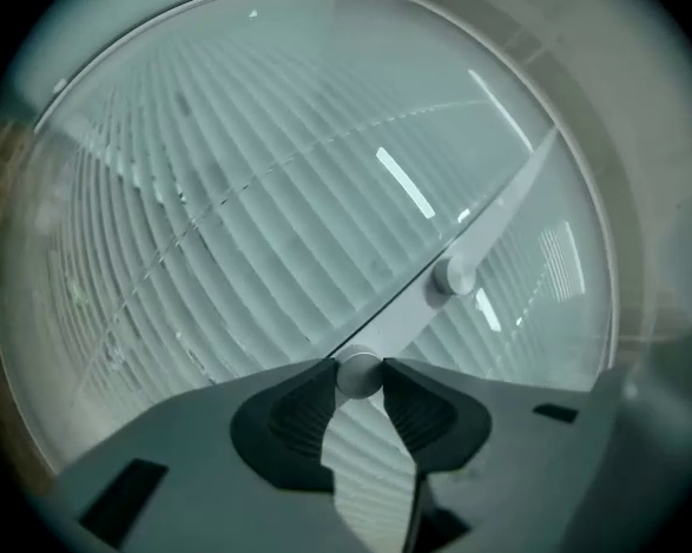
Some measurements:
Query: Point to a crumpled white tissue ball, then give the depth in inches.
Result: I'd need a view that shows the crumpled white tissue ball, and this one doesn't.
Query: The surface at (289, 189) — depth? Use inches.
Result: 5 inches.
Query: Checking: how far is the small round knob @ (358, 373) from my camera right now? Use inches.
Result: 4 inches.
